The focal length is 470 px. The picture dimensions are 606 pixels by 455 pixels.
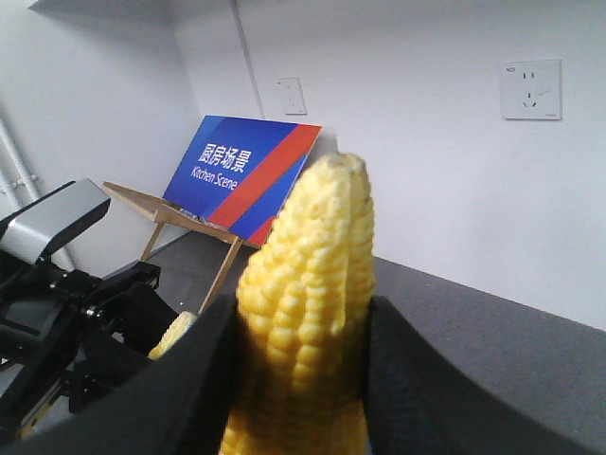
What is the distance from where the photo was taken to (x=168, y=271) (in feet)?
4.32

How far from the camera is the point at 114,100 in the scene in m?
1.31

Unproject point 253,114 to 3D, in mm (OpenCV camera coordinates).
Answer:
(-128, -265, 1266)

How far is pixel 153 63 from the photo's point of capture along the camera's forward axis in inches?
53.55

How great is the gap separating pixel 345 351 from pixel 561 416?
2.317 feet

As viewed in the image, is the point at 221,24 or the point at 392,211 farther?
the point at 221,24

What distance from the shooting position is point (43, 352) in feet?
0.87

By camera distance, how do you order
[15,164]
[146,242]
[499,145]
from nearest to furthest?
[499,145] → [15,164] → [146,242]

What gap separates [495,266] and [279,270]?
2.879 feet

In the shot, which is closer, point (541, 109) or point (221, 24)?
point (541, 109)

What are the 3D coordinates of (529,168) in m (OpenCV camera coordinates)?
(0.364, -0.070, 0.748)

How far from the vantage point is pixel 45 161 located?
1227 mm

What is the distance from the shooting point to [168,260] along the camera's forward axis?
4.539 ft

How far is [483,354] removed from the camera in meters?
0.79

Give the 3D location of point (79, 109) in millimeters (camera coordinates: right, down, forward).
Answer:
(-590, -273, 1256)

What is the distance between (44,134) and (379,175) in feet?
2.82

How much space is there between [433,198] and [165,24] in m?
0.94

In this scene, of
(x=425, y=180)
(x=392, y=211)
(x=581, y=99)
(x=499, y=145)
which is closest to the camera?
(x=581, y=99)

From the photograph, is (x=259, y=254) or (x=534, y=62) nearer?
(x=259, y=254)

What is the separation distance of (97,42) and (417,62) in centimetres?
88.1

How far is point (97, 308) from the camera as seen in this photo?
303 millimetres

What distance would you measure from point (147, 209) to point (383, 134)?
52.9 cm

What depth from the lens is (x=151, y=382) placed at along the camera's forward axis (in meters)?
0.08
